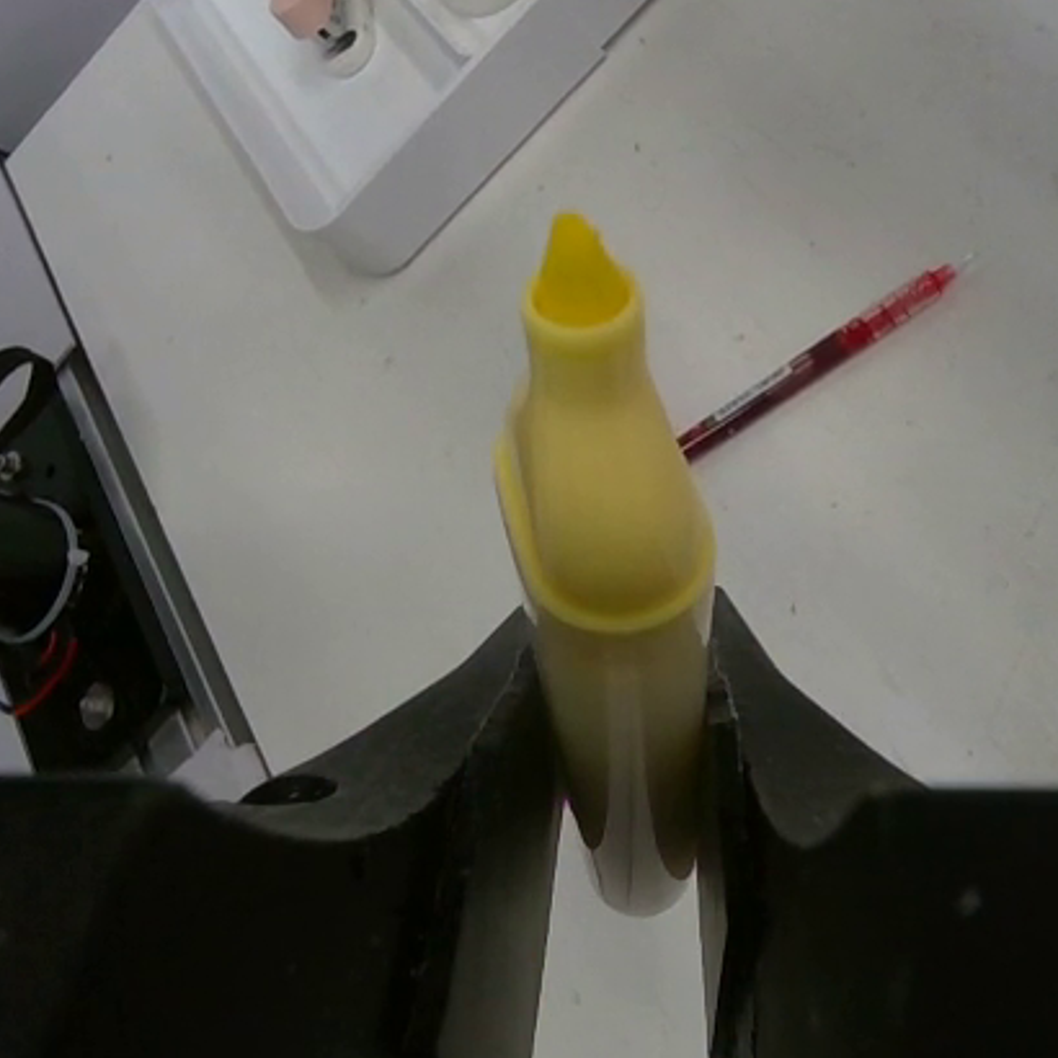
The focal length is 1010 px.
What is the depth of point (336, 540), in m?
0.404
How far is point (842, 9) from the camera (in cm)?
35.9
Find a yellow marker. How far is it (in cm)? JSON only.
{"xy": [599, 496], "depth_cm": 6.7}
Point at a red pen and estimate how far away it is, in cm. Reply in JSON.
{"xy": [919, 290], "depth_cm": 31.6}
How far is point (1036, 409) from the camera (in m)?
0.297
